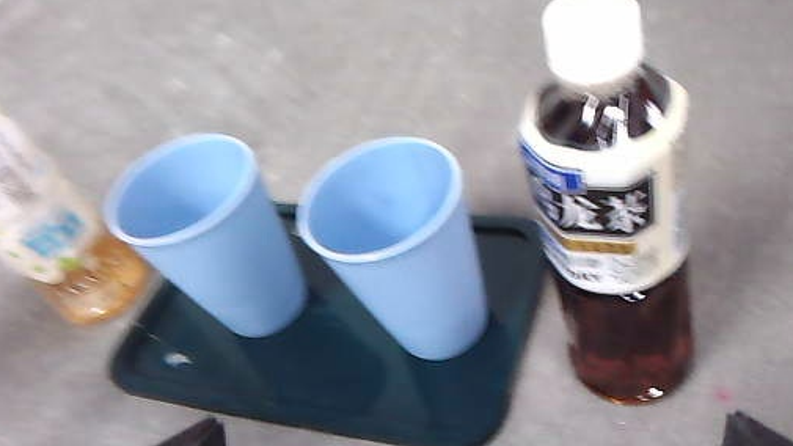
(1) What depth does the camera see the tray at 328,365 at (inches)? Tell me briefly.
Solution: Approximately 16.6 inches.
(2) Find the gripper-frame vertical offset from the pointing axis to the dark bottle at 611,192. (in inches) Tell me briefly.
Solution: 0.3 inches up in the wrist view.
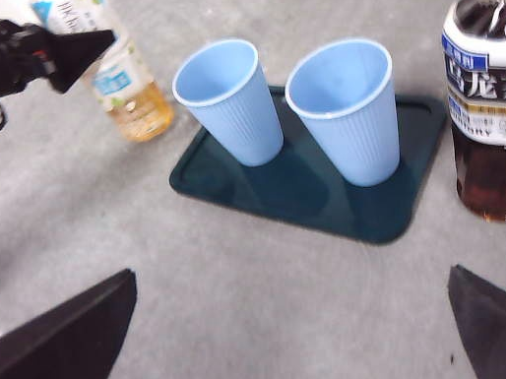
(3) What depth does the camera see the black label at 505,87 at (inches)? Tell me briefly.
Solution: Approximately 9.1 inches.
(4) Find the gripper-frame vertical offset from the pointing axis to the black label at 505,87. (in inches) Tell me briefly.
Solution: 1.2 inches up in the wrist view.
